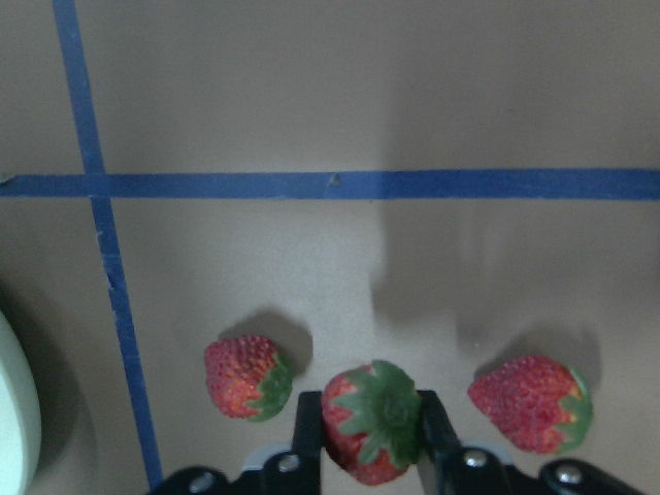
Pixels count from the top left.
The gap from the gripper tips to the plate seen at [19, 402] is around 15.7 centimetres.
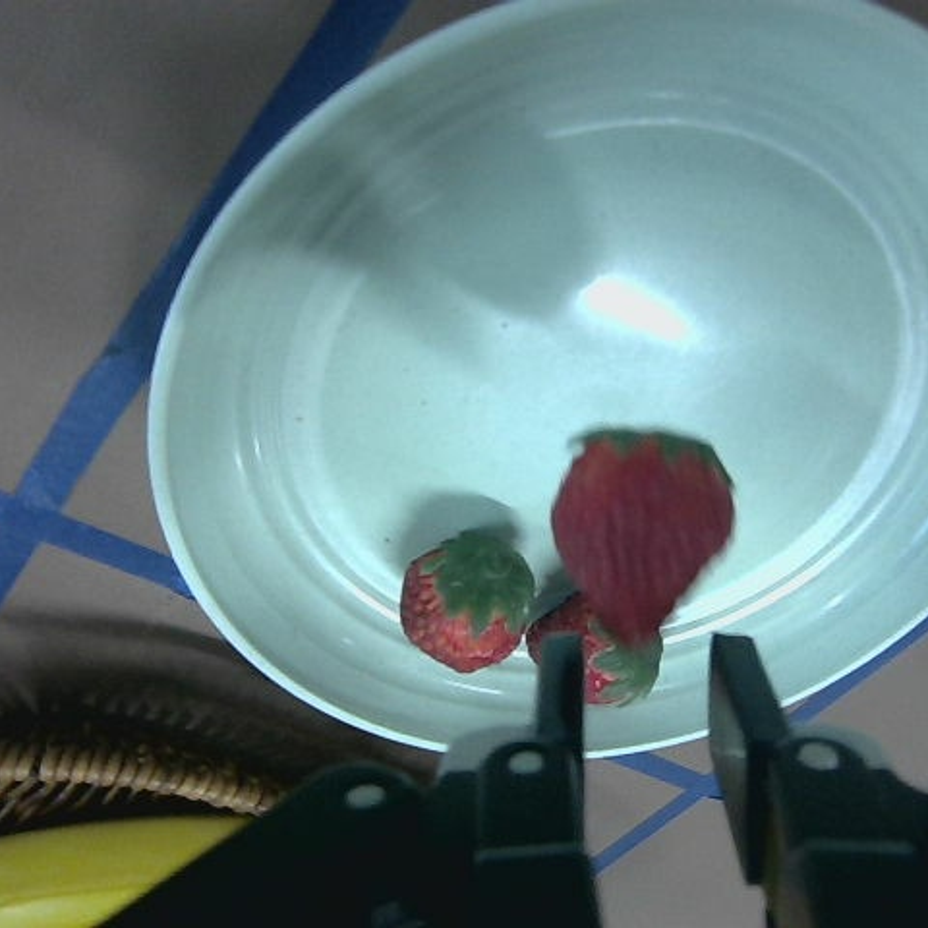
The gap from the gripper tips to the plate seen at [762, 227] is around 9.2 centimetres.
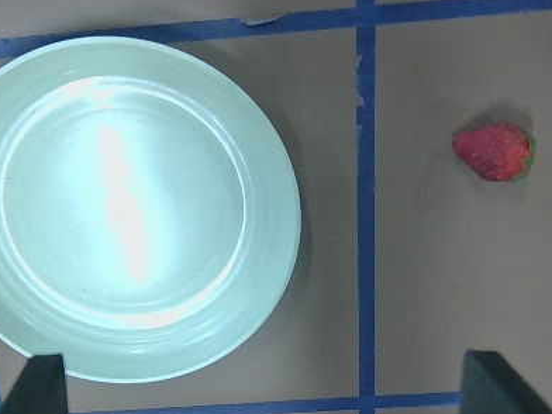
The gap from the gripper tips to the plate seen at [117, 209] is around 22.1 centimetres.
